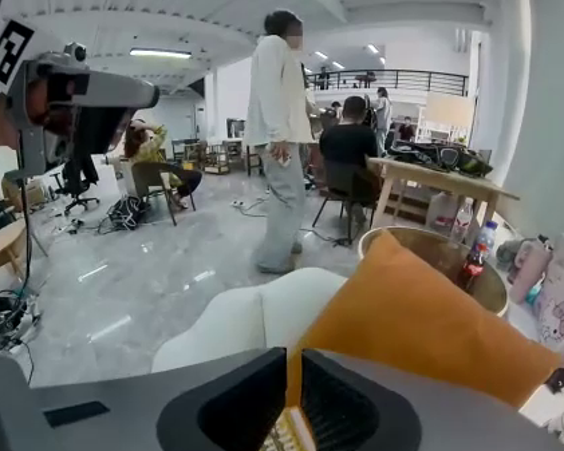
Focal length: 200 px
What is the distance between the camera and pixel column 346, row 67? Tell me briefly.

Roughly 14.9 ft from the viewpoint.

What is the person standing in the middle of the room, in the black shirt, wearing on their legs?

Light-coloured trousers, but their shirt is white, not black.

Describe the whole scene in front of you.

Your gripper is at the bottom of a wide-angle view, with an orange cushion and a white rounded seat-like object just beyond it. Past them is a bright, white-walled workspace with a shiny grey floor, where one person stands and others sit on chairs. A wooden table and a round container are on the right, and a railed upper level is at the back.

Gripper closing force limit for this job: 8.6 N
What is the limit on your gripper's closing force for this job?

8.6 N

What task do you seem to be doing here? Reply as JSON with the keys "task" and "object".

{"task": "handling a cushion with the gripper", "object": "orange cushion"}

